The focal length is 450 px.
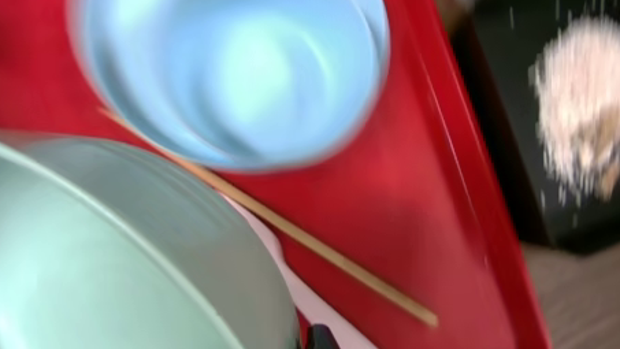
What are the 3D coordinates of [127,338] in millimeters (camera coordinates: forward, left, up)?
(111, 47, -42)

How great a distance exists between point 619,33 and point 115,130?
379 mm

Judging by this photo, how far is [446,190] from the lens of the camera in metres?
0.300

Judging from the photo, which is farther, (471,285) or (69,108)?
(471,285)

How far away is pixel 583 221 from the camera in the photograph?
319mm

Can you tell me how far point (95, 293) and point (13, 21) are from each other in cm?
22.5

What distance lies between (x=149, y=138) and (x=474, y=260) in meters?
0.221

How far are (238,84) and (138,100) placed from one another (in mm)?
60

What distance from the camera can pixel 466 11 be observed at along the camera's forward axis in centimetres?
31.6

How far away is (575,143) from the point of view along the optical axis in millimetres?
323

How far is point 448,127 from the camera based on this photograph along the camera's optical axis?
1.006ft

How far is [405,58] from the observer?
310 millimetres

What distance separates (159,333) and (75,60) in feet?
0.692

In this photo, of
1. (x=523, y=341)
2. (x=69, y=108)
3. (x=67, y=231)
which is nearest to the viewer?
(x=67, y=231)

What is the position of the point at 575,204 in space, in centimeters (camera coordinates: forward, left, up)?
(32.0, -19.0, -2.2)

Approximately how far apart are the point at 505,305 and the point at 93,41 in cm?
30.9

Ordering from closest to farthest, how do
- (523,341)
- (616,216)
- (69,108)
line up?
1. (69,108)
2. (523,341)
3. (616,216)

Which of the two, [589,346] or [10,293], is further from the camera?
[589,346]

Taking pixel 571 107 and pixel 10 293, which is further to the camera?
pixel 571 107

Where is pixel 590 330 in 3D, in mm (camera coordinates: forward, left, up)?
(308, -197, -110)

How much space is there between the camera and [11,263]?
107mm

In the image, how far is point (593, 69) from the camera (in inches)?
13.33

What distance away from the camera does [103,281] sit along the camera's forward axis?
108 mm
